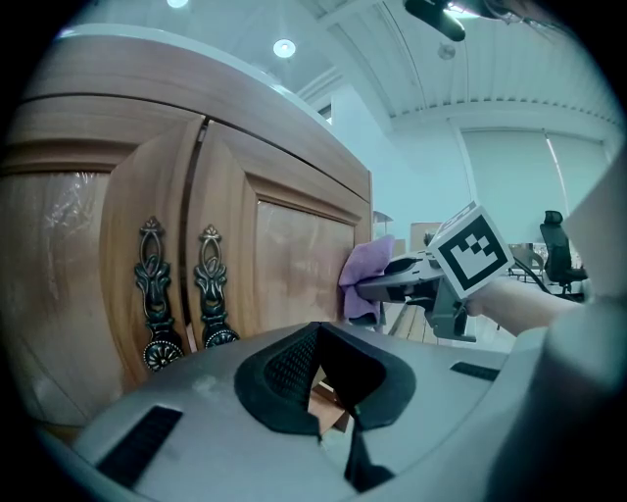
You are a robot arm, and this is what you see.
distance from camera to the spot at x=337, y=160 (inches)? Roughly 7.5 in from the viewpoint.
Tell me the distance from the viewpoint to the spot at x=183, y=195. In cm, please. About 6.9 cm.
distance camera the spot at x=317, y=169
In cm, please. About 16.0 cm from the camera.
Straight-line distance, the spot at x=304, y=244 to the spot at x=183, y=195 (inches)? About 4.5 in, straight-line.
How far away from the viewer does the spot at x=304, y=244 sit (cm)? Around 15.7 cm.
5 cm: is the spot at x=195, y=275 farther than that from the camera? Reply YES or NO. YES.
